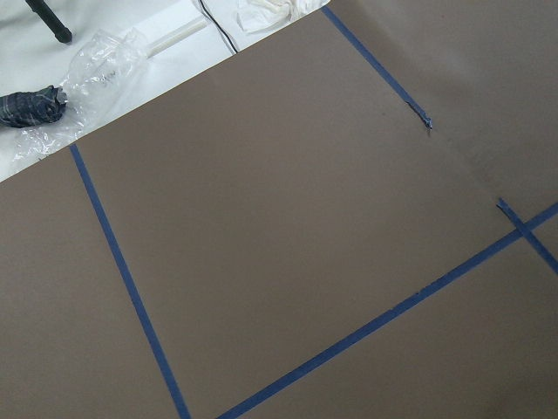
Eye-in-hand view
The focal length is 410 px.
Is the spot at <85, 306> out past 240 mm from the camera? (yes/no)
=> yes
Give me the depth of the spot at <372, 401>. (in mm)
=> 393 mm
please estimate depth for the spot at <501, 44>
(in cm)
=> 52.5 cm
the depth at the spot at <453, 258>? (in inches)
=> 17.1 in
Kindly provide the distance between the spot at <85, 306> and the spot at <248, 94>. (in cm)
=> 32.9 cm
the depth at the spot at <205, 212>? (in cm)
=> 48.7 cm
